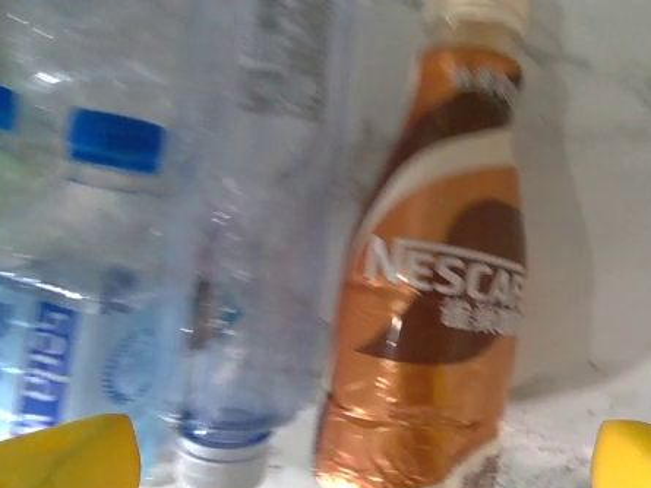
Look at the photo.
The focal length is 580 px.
Dragging the mouse pointer from the blue-capped bottle at (75,345) to the orange-and-brown Nescafe-labelled bottle at (426,338) in this image, which way would it move, right or left?

right

Were the wrist camera rolled upside down about its lens axis, would the blue-capped bottle at (75,345) show up to the left or right of the orange-and-brown Nescafe-labelled bottle at (426,338)?

right

